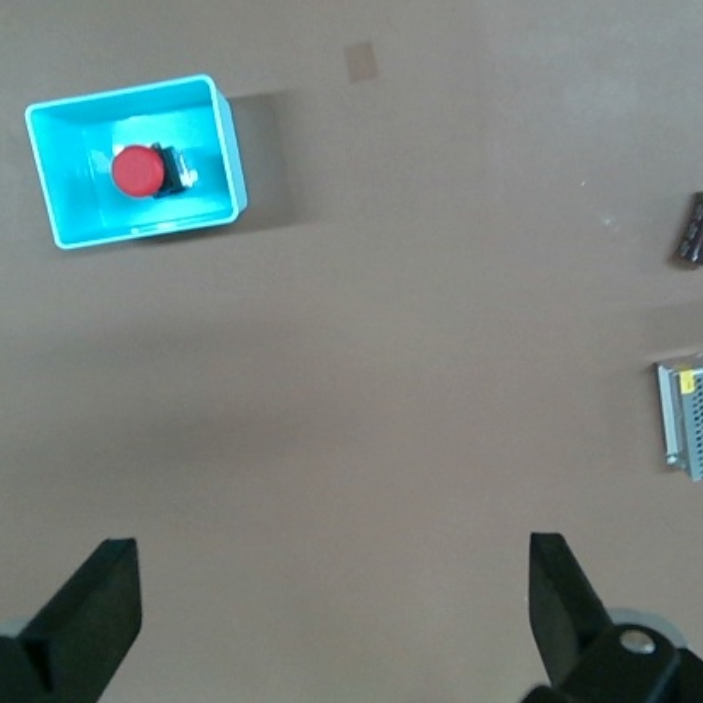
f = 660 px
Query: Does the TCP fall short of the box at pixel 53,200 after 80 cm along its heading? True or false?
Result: false
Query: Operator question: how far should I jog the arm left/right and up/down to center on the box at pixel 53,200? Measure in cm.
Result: left by 24.0 cm, then up by 11.0 cm
